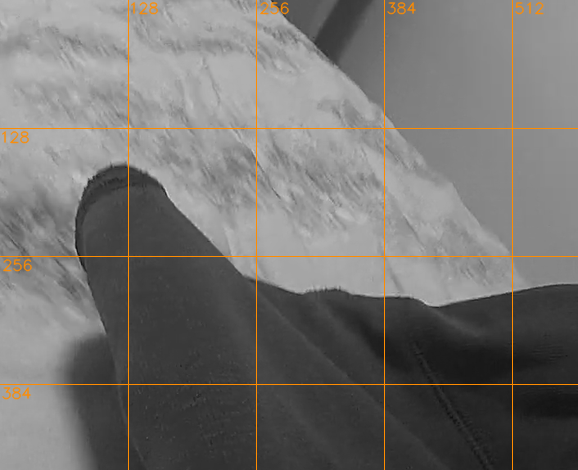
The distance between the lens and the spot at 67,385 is twenty-five centimetres.
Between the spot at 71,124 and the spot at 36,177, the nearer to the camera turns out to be the spot at 36,177.
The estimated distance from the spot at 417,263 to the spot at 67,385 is thirty-three centimetres.
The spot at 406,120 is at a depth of two hundred twenty-three centimetres.
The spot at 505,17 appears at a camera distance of one hundred ninety-one centimetres.
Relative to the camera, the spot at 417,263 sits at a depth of fifty-one centimetres.
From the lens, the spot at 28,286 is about twenty-nine centimetres away.
